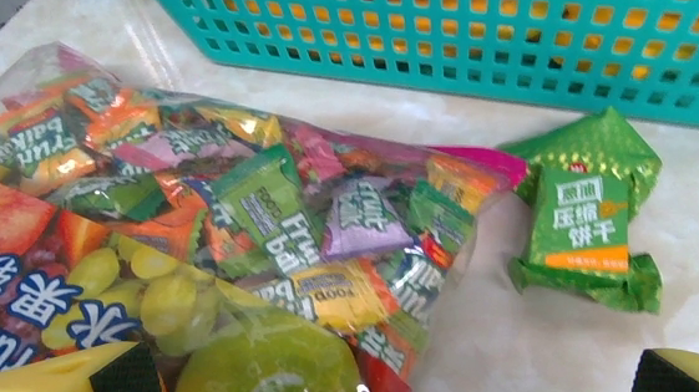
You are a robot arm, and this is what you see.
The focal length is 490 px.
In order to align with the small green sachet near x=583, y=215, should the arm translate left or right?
right
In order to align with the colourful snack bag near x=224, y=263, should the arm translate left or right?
left
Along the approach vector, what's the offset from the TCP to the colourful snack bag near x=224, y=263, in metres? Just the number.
0.042
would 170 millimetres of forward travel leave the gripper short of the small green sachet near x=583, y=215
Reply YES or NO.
NO
